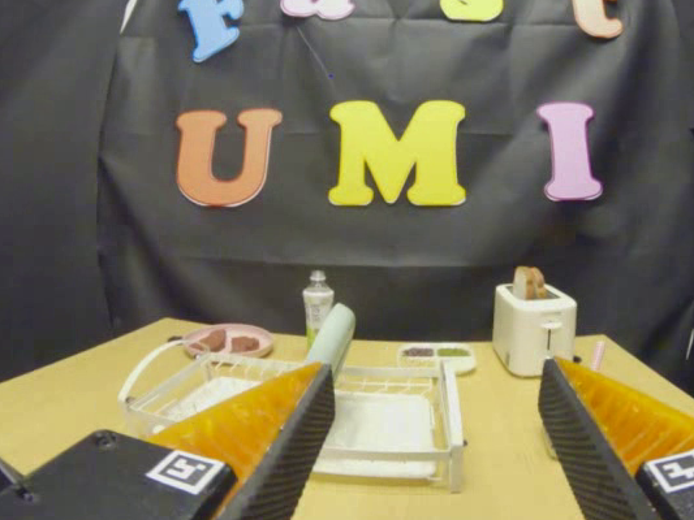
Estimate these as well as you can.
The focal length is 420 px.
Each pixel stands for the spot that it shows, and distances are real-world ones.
The segment joining the spot at pixel x=607, y=4 and the spot at pixel x=565, y=280 has a length of 101.0 centimeters.
In this image, the depth of the spot at pixel x=607, y=4 is roughly 87.3 centimeters.
Relative to the camera, the spot at pixel x=565, y=280 sits at a depth of 100.5 centimeters.
The spot at pixel x=185, y=398 lies at a distance from the spot at pixel x=539, y=98 of about 113.5 centimeters.
The camera is separated from the spot at pixel x=185, y=398 by 58.5 centimeters.
